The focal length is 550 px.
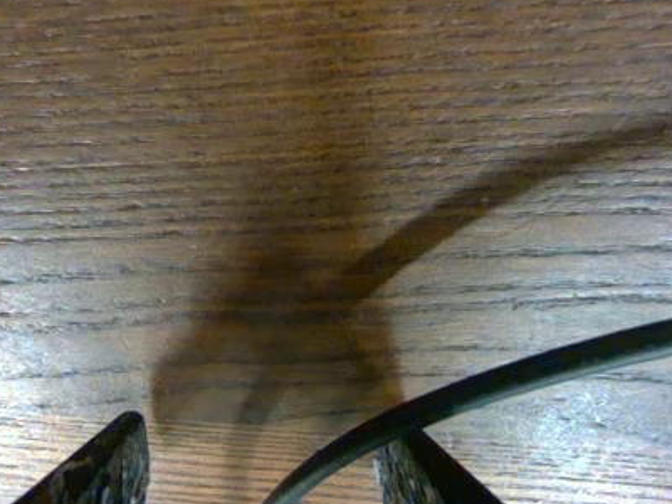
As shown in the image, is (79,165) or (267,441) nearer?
(79,165)

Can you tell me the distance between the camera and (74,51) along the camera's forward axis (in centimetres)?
7.3

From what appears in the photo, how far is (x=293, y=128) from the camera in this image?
7.7 centimetres

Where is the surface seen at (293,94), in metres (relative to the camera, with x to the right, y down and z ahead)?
(-0.006, -0.022, 0.075)

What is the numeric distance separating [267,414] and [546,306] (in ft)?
0.165

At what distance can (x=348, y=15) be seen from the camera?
0.071 m

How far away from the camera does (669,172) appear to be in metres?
0.080

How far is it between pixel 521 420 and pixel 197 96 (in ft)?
0.249

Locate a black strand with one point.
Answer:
(545, 360)

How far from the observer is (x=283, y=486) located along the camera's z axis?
9.5 cm

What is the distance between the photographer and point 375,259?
3.36 inches

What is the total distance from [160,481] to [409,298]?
6.2 centimetres

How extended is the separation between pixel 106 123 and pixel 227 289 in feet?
0.104

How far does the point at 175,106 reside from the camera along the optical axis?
0.250ft

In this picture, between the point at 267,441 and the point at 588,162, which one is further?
the point at 267,441

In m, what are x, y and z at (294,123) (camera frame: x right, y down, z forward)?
(-0.006, -0.018, 0.077)

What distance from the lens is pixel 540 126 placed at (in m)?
0.077

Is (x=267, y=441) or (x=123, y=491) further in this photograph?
(x=267, y=441)
